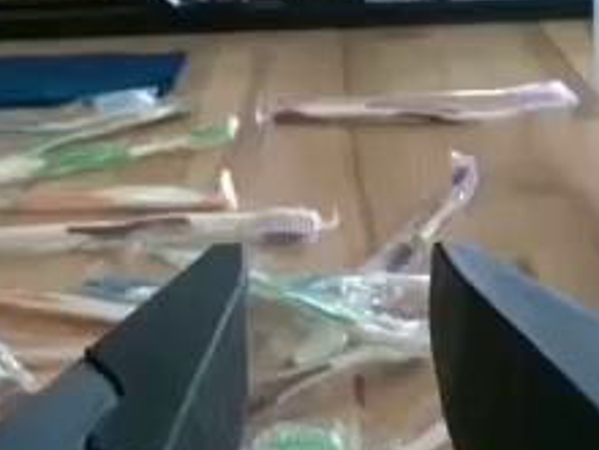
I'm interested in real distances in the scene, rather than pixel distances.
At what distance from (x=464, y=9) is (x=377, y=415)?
19.23 inches

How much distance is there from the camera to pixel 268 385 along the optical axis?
0.34 meters

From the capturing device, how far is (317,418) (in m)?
0.33

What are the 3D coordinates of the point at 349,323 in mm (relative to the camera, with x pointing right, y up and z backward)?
(20, -38, -360)

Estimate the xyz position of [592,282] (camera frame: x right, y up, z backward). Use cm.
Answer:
(13.1, -2.5, -40.6)

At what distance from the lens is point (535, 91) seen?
578mm

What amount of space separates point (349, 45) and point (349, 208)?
0.879ft

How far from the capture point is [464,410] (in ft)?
0.32

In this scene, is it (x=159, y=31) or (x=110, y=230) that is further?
(x=159, y=31)

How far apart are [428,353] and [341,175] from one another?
17.7 centimetres

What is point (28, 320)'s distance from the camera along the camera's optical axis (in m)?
0.39

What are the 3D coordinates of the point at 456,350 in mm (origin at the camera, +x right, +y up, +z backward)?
(17, -13, -98)

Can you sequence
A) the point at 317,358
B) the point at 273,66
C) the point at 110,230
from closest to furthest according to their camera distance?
the point at 317,358, the point at 110,230, the point at 273,66

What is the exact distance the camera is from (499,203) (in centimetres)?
47.1

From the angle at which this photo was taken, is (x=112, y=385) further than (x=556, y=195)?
No

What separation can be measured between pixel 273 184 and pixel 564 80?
245mm

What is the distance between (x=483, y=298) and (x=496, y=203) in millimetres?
392

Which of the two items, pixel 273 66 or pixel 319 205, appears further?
pixel 273 66

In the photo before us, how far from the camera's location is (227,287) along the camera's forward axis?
9.0 centimetres

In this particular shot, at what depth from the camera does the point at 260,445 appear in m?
0.31

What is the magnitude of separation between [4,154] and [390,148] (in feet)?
0.78

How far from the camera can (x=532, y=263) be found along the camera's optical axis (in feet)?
1.38

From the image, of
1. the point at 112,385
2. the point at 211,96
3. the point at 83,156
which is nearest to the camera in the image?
the point at 112,385
